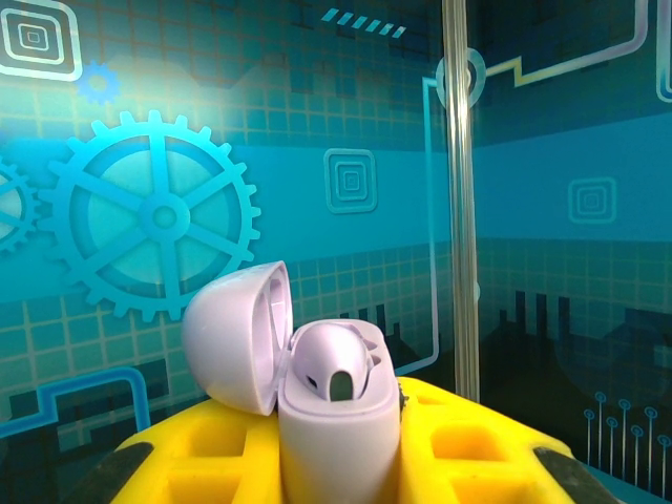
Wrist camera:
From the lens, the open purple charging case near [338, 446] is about 5.8 centimeters away.
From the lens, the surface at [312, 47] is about 68.9 centimeters away.
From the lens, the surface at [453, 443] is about 6.9 centimeters away.
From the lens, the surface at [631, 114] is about 62.6 centimeters away.
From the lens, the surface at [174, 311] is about 58.2 centimeters away.
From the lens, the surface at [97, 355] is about 52.9 centimeters away.
